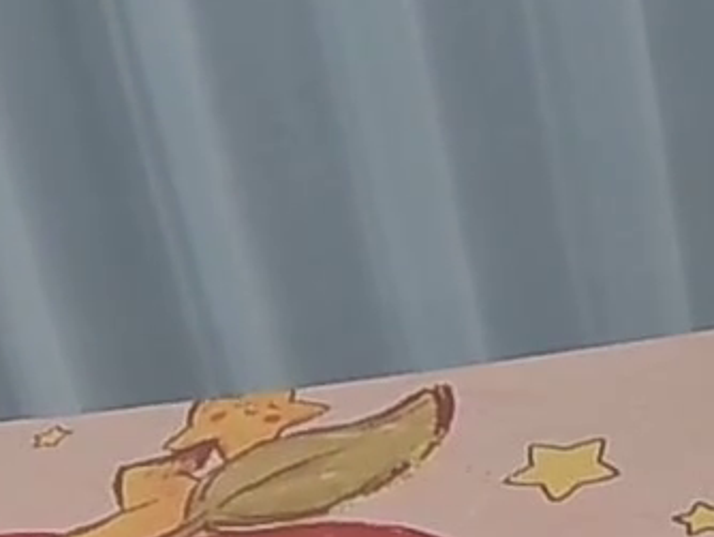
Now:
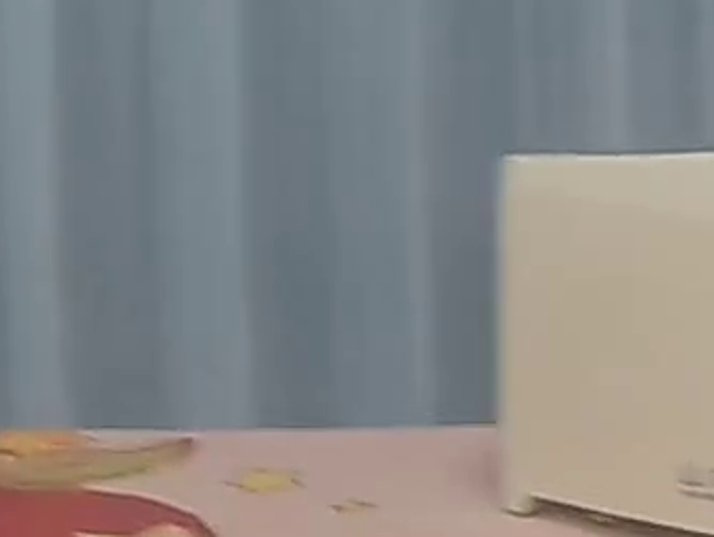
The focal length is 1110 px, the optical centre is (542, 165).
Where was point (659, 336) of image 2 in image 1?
out of view
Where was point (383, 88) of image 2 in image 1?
out of view
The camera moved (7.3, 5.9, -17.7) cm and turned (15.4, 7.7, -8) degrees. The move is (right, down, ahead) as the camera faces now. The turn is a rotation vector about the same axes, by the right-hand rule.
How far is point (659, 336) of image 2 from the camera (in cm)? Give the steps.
In image 1: out of view, so can't triangulate
Depth by eye: about 43.9 cm
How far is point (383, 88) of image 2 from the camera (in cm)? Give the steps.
In image 1: out of view, so can't triangulate
Depth by eye: about 111.9 cm
